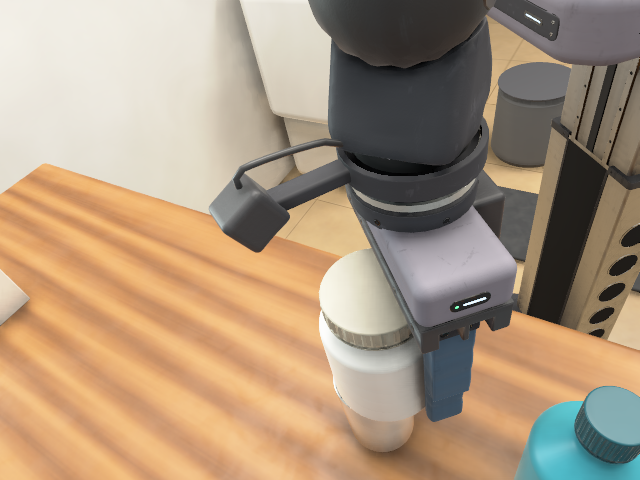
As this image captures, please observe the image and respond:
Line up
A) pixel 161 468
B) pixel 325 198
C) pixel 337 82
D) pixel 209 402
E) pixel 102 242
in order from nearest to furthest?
pixel 337 82
pixel 161 468
pixel 209 402
pixel 102 242
pixel 325 198

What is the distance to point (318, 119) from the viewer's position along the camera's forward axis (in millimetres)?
1739

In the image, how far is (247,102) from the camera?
6.004 feet

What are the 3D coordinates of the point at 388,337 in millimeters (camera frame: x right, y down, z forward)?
(39, 56, 268)

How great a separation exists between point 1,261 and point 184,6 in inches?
41.98

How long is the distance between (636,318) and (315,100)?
1240 mm

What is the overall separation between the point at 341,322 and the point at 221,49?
158.5cm

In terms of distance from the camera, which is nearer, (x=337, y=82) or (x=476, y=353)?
(x=337, y=82)

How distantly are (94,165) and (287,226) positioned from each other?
2.664 feet

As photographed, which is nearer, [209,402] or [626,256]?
[209,402]

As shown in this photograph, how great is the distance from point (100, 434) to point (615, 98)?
2.793ft

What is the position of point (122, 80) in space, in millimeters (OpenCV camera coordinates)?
(-569, -459, 1352)

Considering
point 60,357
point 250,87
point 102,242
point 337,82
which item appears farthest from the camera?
point 250,87

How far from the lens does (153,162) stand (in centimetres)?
152.1

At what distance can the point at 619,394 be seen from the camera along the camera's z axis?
0.245 metres

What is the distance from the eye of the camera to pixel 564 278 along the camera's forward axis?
3.400 feet

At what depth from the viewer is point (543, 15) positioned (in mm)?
520

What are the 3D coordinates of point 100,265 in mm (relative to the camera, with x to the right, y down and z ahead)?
(-317, 37, 677)

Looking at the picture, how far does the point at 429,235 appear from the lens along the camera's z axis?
0.219m

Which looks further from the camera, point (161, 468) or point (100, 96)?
point (100, 96)

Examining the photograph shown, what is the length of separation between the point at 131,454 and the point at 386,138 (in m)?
0.436

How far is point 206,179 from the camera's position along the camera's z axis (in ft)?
5.734

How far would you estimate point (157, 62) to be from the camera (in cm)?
143.6
